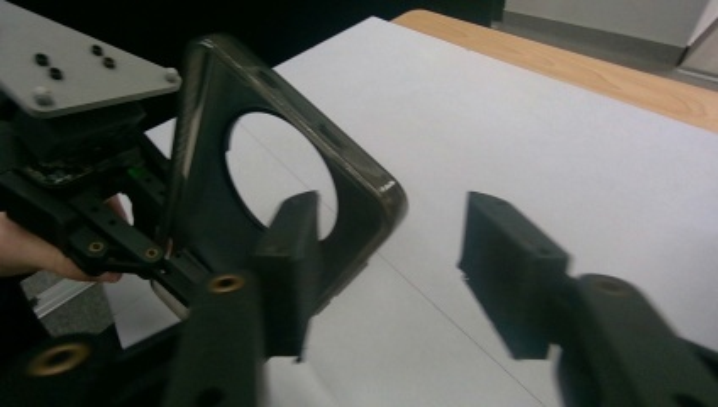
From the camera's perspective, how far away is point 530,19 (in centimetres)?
167.6

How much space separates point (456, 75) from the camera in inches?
17.92

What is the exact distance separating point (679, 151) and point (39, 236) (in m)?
0.459

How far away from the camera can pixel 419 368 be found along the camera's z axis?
24.2cm

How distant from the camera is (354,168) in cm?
11.2

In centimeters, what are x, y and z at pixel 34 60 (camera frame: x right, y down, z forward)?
(-12.2, -5.4, 13.8)

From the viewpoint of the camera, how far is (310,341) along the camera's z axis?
0.878 ft

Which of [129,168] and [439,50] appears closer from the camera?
[129,168]

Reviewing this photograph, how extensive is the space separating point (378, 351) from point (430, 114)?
0.879 ft

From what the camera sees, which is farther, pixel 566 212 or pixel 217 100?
pixel 566 212

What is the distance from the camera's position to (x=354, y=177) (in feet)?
0.368

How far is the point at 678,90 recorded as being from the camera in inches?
15.77

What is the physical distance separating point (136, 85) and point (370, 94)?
0.336m

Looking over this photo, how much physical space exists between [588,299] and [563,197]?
0.282m

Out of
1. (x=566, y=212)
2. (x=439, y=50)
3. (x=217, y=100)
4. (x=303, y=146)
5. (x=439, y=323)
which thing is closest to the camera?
(x=217, y=100)

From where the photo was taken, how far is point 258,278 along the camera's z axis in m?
0.073

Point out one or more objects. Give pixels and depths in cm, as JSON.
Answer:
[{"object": "case", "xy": [207, 178], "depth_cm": 15.2}]

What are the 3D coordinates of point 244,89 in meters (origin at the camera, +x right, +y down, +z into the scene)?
(-0.037, -0.038, 0.120)
